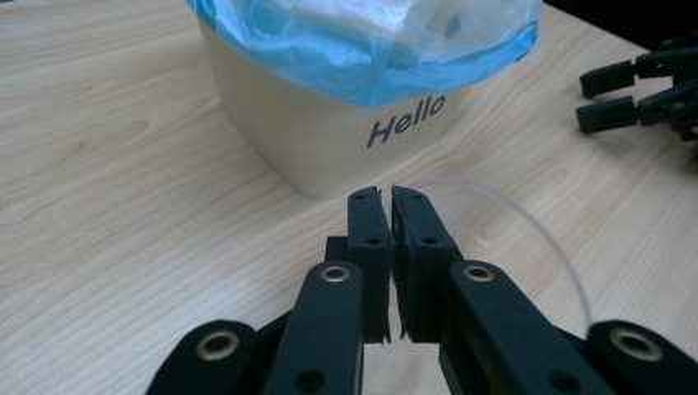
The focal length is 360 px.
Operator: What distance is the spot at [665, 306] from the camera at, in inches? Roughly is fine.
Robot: I'd estimate 8 inches.
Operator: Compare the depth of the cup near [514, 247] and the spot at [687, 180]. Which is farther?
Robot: That would be the spot at [687, 180].
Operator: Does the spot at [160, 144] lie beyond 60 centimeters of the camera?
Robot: No.
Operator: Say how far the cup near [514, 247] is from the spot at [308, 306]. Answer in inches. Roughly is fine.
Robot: They're about 8 inches apart.
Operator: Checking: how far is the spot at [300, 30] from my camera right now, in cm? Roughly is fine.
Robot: The spot at [300, 30] sits about 13 centimeters away.
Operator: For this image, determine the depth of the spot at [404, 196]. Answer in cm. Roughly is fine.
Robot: 11 centimeters.
